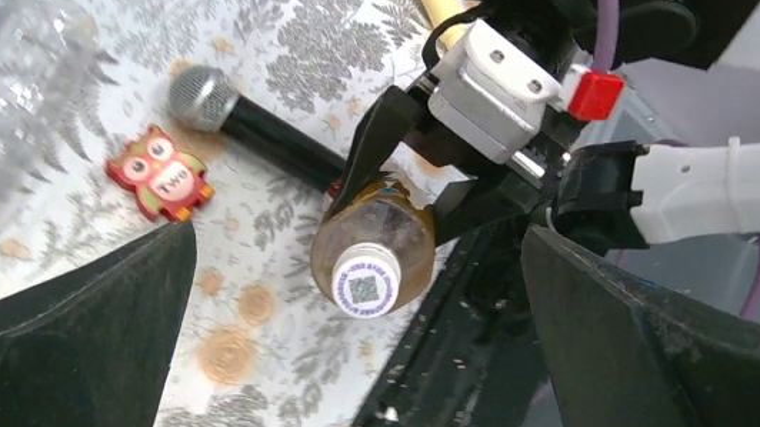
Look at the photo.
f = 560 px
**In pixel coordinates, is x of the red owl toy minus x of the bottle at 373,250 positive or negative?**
negative

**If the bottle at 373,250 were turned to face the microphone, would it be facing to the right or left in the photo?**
left

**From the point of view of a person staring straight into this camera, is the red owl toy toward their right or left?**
right

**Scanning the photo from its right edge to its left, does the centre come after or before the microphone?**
before

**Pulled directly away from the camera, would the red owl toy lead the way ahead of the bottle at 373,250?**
yes

